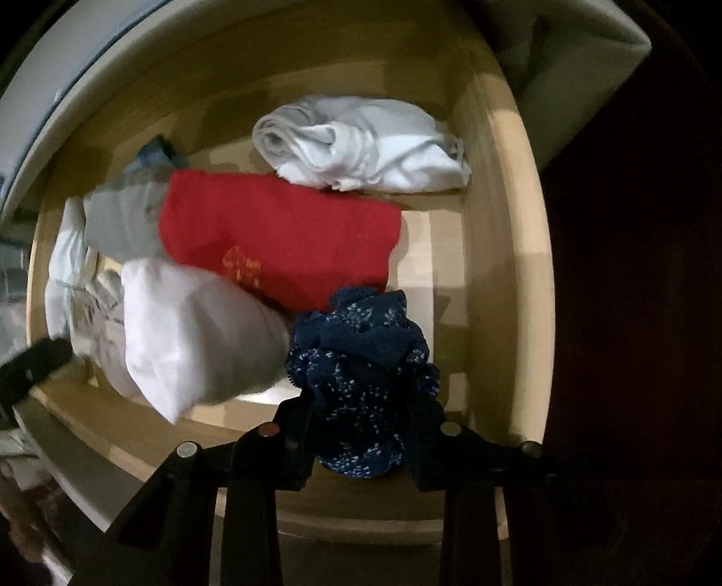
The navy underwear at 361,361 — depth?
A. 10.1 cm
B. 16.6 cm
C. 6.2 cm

A

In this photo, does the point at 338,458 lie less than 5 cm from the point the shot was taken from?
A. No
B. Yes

A

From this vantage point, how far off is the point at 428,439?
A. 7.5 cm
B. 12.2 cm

A

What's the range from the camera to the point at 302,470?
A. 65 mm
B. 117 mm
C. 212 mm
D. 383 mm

A

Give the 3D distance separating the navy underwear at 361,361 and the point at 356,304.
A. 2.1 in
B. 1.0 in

B

